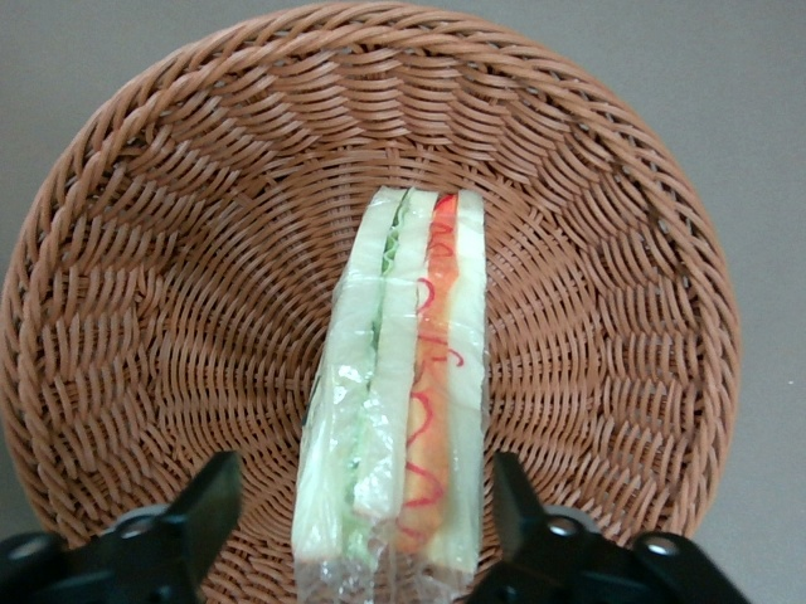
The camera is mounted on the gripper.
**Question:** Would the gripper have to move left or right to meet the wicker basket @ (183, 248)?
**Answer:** left

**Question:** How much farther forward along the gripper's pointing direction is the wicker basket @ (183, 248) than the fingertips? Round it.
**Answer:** about 0.07 metres

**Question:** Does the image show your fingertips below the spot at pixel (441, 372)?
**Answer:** yes

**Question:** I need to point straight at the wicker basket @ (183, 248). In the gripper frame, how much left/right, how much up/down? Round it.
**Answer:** left 0.09 metres, then up 0.07 metres

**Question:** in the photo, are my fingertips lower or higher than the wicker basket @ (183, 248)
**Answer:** lower

